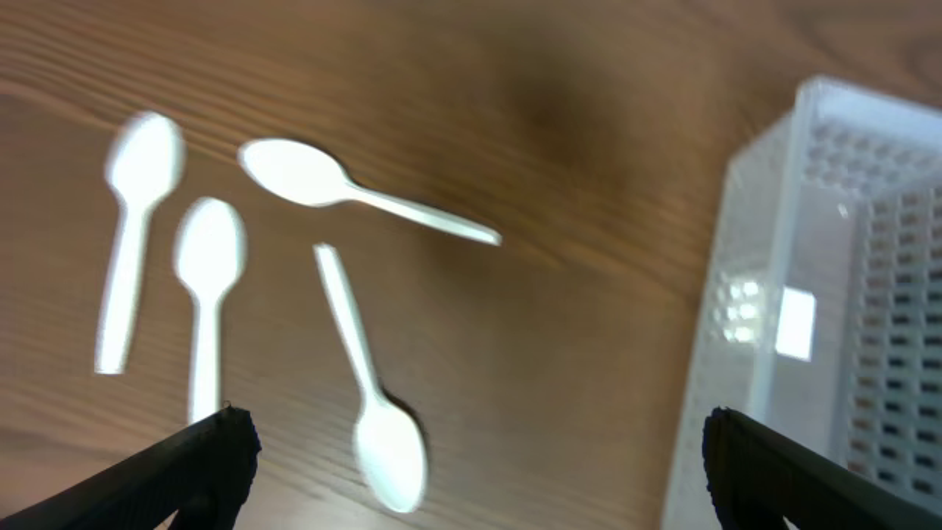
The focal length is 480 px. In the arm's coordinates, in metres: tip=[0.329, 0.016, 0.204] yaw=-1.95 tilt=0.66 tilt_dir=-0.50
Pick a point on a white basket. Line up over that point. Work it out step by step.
White basket: pixel (819, 346)
Spot straight below the gripper: (439, 386)
Offset right in the image: about 0.259 m
Offset up in the image: about 0.028 m
Image right, in the arm's axes = (cos(yaw), sin(yaw)) = (cos(-1.95), sin(-1.95)) = (-0.370, -0.929)
Image up, in the arm's axes = (-sin(yaw), cos(yaw)) = (0.929, -0.370)
Move = offset right * image right + offset up * image up = 0.259 * (-0.370, -0.929) + 0.028 * (0.929, -0.370) = (-0.070, -0.251) m
New position = tip + move = (0.329, 0.016) + (-0.070, -0.251) = (0.259, -0.235) m
Length of the move = sqrt((-0.070)^2 + (-0.251)^2) = 0.261 m
Lined up to begin with (within 0.02 m)? 0.261 >= 0.02, so no
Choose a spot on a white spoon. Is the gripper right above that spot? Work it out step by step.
White spoon: pixel (144, 159)
Spot straight below the gripper: (439, 386)
Offset right in the image: about -0.199 m
Offset up in the image: about 0.146 m
Image right, in the arm's axes = (cos(yaw), sin(yaw)) = (cos(-1.95), sin(-1.95)) = (-0.370, -0.929)
Image up, in the arm's axes = (-sin(yaw), cos(yaw)) = (0.929, -0.370)
Move = offset right * image right + offset up * image up = -0.199 * (-0.370, -0.929) + 0.146 * (0.929, -0.370) = (0.209, 0.131) m
New position = tip + move = (0.329, 0.016) + (0.209, 0.131) = (0.538, 0.147) m
Length of the move = sqrt(0.209^2 + 0.131^2) = 0.247 m
Lined up (within 0.02 m)? 0.247 >= 0.02, so no
